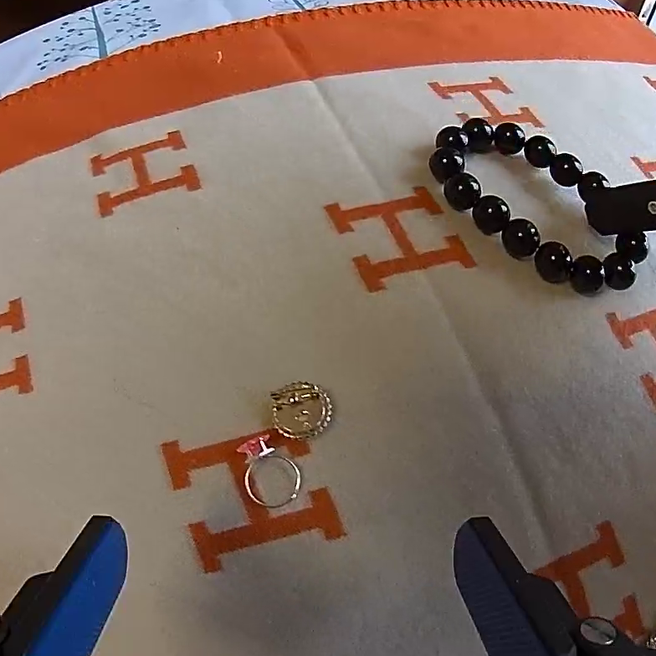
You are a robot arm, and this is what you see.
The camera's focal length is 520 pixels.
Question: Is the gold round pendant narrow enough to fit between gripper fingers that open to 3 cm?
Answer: Yes.

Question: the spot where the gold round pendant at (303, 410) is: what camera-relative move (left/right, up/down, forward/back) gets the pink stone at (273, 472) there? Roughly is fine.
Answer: Right: 1 cm, up: 2 cm, forward: 0 cm.

